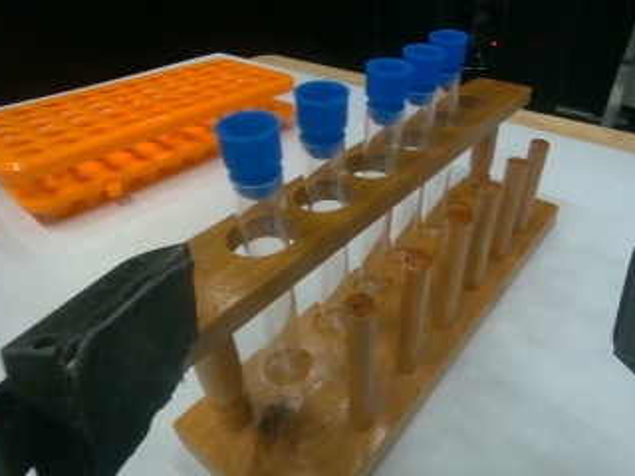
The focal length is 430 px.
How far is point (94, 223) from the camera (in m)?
0.299
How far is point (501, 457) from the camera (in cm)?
16.3
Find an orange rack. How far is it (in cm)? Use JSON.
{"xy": [72, 147], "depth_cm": 28.6}
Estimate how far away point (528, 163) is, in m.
0.203
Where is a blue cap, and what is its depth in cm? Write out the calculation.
Position in the image: (322, 96)
Endpoints: (321, 82), (321, 157)
Apparent size = 157 - 82 = 75 px
Physical size ≈ 2.3 cm
Depth = focal length * physical size / apparent size = 430 * 2.3 / 75 = 13.2 cm
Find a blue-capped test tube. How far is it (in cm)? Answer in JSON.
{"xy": [245, 129], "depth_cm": 11.5}
